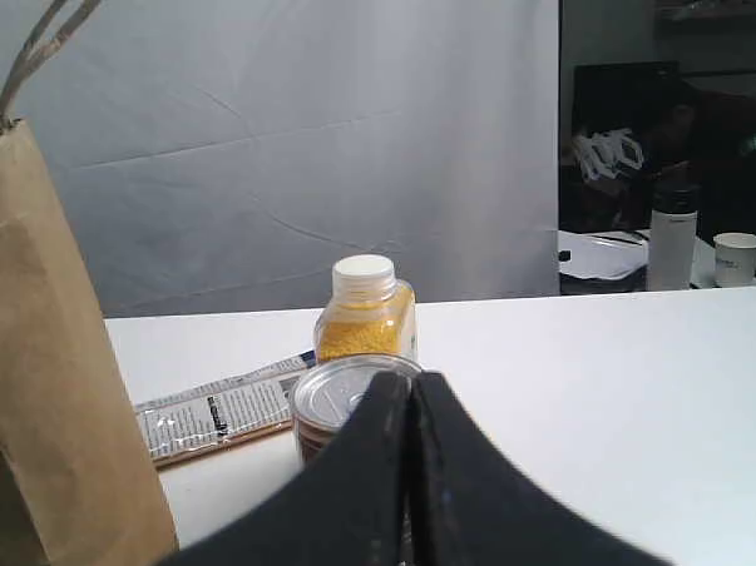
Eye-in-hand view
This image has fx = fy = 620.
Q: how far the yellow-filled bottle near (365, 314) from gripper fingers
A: 10.4 inches
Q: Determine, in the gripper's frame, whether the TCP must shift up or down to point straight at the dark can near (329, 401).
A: down
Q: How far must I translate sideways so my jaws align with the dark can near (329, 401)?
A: left: 1.4 inches
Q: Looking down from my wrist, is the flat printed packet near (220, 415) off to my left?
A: yes
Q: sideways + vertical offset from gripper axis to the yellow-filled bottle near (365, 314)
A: left: 0.8 inches, down: 3.3 inches
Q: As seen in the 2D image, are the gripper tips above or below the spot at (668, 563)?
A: above
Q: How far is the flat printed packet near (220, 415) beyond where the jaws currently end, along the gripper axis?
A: 12.6 inches
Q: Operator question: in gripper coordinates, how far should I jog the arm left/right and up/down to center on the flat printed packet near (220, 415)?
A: left: 5.5 inches, down: 7.8 inches
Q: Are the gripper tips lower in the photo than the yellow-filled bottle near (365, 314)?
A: yes
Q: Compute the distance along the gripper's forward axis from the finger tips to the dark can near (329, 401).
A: 6.9 inches
